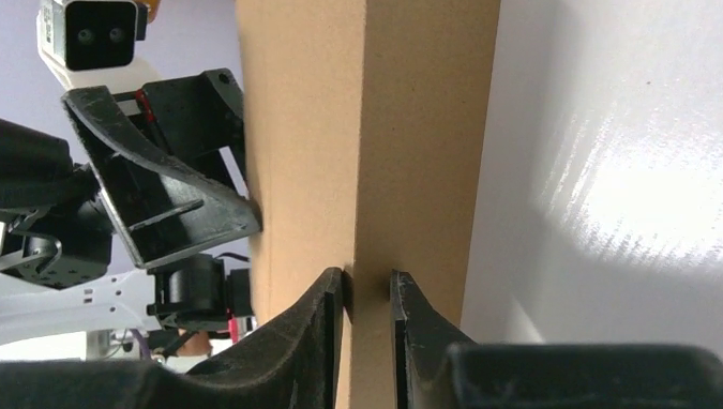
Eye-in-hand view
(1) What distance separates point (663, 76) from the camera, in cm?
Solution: 9.0 centimetres.
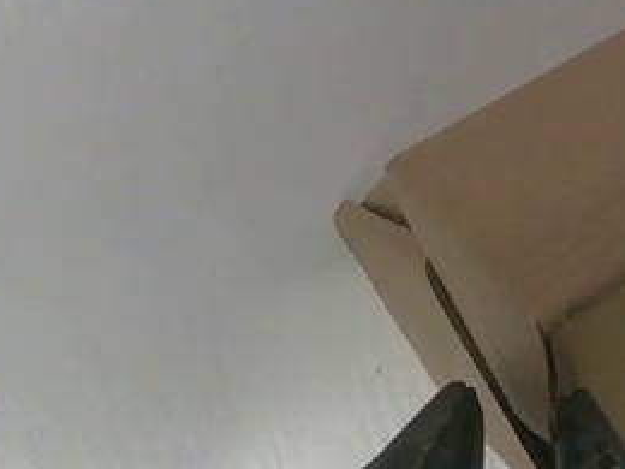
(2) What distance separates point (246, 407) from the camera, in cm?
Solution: 23.4 centimetres.
